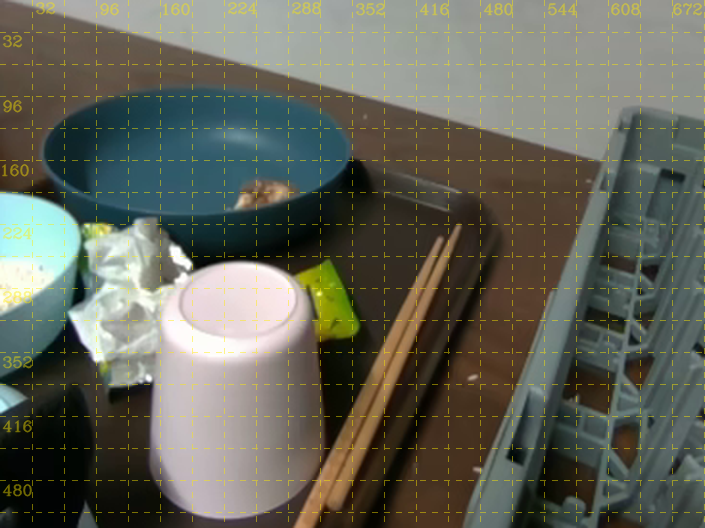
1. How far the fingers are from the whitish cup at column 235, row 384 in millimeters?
143
